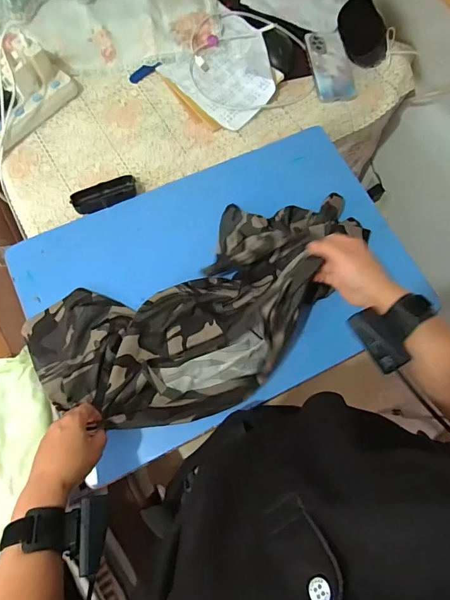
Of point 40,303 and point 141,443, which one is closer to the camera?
point 141,443

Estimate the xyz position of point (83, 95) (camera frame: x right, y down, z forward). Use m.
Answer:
(-0.273, -0.394, 0.742)

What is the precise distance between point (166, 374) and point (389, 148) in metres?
0.830

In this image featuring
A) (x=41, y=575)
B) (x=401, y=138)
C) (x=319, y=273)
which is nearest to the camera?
(x=41, y=575)

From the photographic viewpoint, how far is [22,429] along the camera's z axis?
694 millimetres

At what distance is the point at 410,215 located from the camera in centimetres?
104.8

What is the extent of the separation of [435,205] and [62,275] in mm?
880

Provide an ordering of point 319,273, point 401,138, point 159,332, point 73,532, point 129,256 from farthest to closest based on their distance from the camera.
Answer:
1. point 401,138
2. point 129,256
3. point 159,332
4. point 319,273
5. point 73,532

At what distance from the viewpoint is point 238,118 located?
2.410 ft

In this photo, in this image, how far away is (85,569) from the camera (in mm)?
369

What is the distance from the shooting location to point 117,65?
772 mm

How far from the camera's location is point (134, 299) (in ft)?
1.978

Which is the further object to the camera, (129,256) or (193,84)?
(193,84)

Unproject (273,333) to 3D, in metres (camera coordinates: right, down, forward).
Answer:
(0.068, 0.048, 0.538)

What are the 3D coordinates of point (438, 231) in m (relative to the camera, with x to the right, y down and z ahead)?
(0.553, -0.177, 0.993)

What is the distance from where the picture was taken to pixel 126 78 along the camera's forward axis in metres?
0.763

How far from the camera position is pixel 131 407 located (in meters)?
0.544

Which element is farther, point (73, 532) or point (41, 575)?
point (73, 532)

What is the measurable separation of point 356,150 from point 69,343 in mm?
747

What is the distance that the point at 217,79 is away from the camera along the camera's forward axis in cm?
75.7

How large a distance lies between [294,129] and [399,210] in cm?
48.6

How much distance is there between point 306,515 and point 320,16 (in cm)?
97.9

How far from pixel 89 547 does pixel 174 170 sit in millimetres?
581
